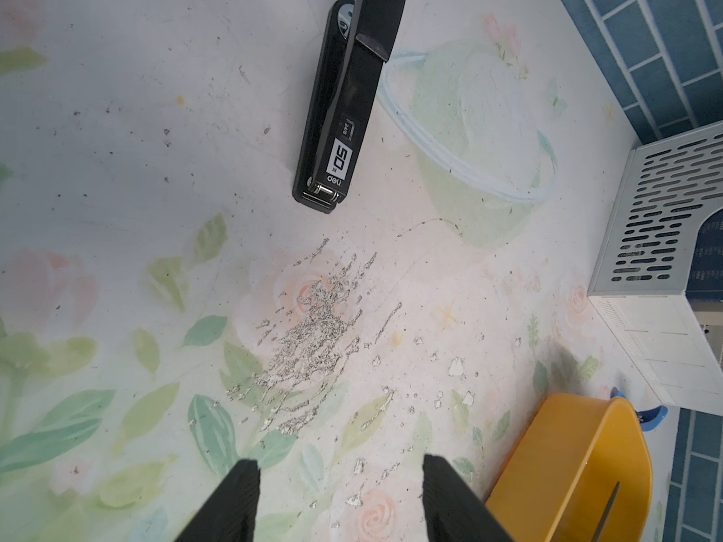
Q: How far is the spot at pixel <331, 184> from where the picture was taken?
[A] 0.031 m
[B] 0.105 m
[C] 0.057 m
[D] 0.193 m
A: D
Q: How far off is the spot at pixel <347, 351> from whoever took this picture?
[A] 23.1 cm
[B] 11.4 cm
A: A
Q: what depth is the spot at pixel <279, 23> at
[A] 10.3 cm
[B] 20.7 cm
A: B
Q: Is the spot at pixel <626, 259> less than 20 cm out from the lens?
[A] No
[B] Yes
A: A
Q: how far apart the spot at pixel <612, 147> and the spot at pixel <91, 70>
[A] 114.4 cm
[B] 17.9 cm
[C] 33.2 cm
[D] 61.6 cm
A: D
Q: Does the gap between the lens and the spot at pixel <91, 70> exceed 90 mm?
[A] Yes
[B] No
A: A
